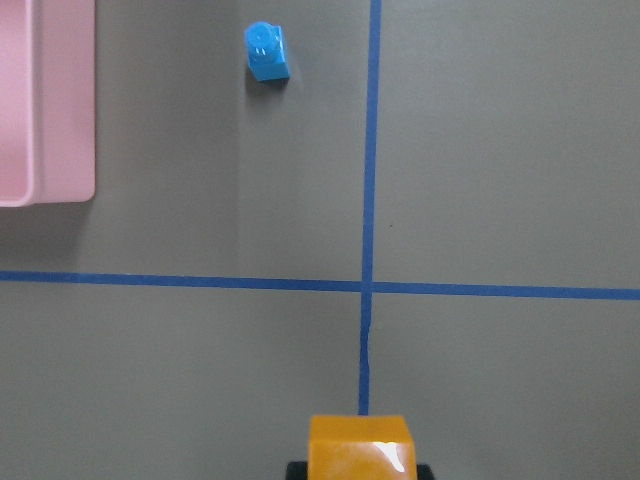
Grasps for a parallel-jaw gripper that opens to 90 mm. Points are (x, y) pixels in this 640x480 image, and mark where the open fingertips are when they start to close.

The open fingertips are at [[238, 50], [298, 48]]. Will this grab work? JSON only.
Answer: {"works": true}

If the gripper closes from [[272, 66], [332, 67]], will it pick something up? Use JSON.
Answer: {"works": false, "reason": "finger_hits_object"}

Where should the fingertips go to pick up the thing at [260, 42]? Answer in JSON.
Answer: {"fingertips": [[238, 59], [298, 50]]}

